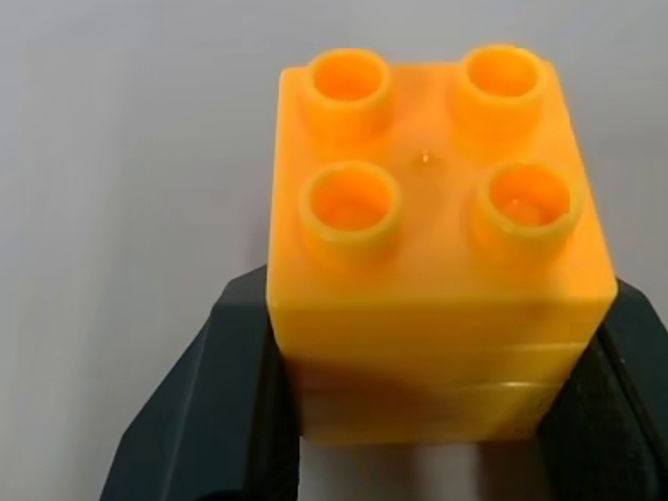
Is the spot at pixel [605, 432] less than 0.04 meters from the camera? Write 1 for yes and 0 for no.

0

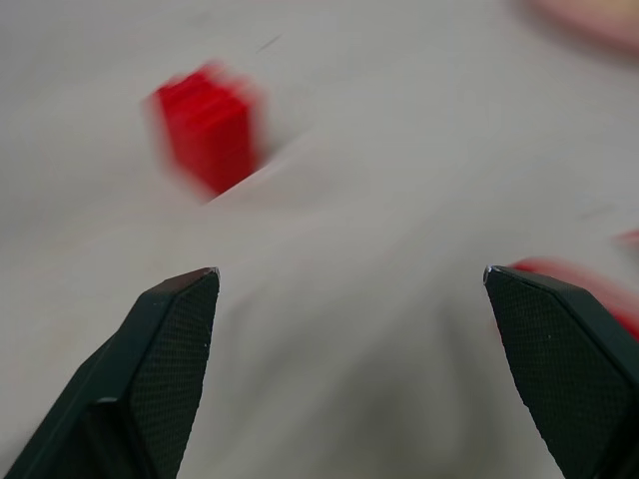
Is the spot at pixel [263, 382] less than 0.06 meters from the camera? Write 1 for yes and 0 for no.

0

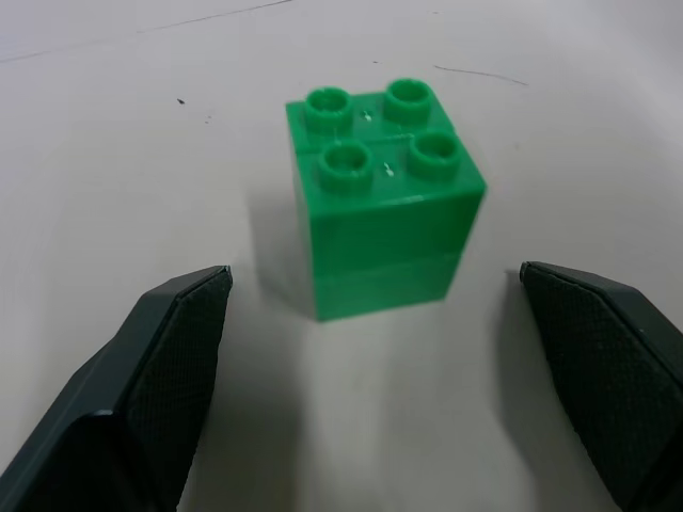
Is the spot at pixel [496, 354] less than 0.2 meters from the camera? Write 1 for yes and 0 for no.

1

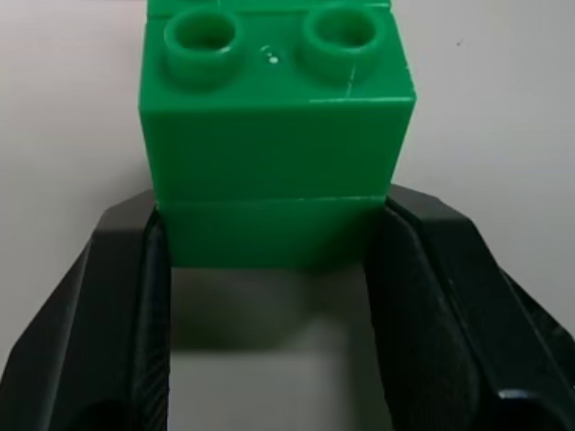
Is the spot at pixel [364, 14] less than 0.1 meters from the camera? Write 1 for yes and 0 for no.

1

